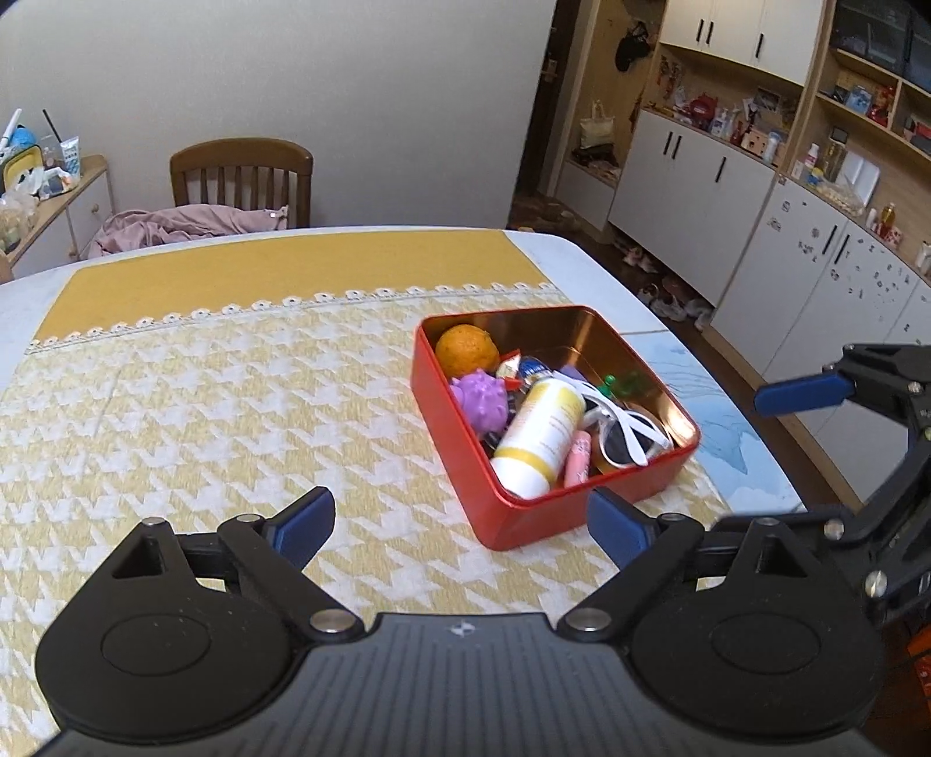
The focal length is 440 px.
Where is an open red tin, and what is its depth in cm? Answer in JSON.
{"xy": [542, 519], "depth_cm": 26.5}
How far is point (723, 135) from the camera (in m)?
1.863
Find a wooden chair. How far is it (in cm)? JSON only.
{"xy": [242, 175], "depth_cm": 97.9}
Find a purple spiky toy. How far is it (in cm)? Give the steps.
Pixel: (483, 396)
Edge pixels: (473, 372), (495, 432)
Size in the image = √((495 - 473)² + (432 - 372)²) = 64 px
Real size ≈ 4.7 cm
Depth = focal length · real size / size in the image = 440 · 4.7 / 64 = 32.3 cm
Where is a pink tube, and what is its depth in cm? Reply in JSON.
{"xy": [579, 460], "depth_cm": 30.7}
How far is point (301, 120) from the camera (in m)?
0.979
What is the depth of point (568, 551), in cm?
29.0
